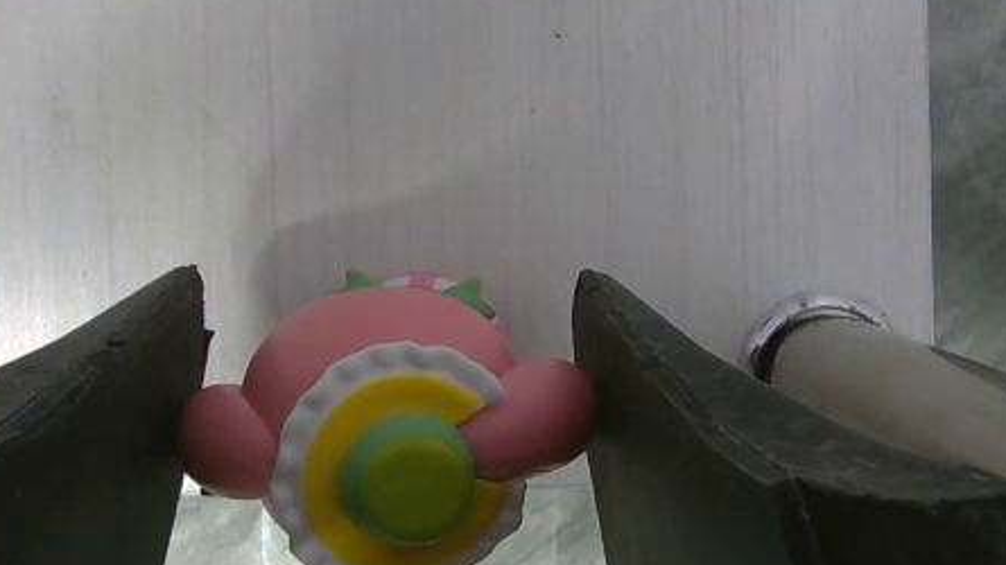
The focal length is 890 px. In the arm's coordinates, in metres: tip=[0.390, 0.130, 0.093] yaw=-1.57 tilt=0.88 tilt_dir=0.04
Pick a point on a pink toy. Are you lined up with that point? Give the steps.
Pink toy: at (387, 426)
Going straight down, the gripper lands at: (389, 294)
Gap right in the image: about 0.003 m
Gap up in the image: about -0.012 m
Image right, in the arm's axes = (cos(yaw), sin(yaw)) = (cos(-1.57), sin(-1.57)) = (0.001, -1.000)
Image up, in the arm's axes = (-sin(yaw), cos(yaw)) = (1.000, 0.001)
Move = gap right * image right + gap up * image up = 0.003 * (0.001, -1.000) + (-0.012) * (1.000, 0.001) = (-0.012, -0.003) m
Goal = tip + move = (0.390, 0.130) + (-0.012, -0.003) = (0.378, 0.127) m
Length of the move = sqrt((-0.012)^2 + (-0.003)^2) = 0.012 m
Lined up (within 0.02 m)? 0.012 < 0.02, so yes
